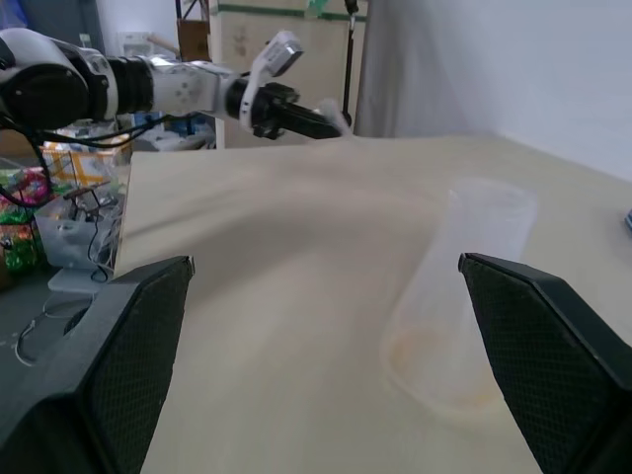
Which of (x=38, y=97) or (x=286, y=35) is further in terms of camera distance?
(x=286, y=35)

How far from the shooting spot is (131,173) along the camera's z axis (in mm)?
545

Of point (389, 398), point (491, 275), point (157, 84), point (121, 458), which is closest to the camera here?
point (121, 458)

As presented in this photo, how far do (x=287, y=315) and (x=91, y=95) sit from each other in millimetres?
273

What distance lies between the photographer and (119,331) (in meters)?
0.06

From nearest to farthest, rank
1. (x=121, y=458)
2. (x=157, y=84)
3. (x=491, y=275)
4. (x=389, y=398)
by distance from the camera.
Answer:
(x=121, y=458), (x=491, y=275), (x=389, y=398), (x=157, y=84)

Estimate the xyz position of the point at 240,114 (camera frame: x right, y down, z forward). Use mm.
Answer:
(-85, -152, 477)

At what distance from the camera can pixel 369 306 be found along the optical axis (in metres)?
0.33

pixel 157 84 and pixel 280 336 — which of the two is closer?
pixel 280 336

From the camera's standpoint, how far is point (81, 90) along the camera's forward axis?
0.33 meters

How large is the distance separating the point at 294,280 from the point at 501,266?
0.915 ft

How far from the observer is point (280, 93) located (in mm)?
463

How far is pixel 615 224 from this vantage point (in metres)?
0.51

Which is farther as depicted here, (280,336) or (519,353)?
(280,336)

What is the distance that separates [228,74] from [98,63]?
15.2 cm

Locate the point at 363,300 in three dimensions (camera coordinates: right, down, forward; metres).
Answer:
(0.046, 0.054, 0.335)

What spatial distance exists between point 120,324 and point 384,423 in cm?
20.9

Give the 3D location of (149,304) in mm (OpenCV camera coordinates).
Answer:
(-31, 13, 76)

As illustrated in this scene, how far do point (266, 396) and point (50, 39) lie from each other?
1.133 ft

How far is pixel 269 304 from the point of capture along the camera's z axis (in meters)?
0.33

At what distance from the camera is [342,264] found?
38.7 cm

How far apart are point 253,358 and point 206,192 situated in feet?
0.93

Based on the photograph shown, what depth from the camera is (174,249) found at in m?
0.40
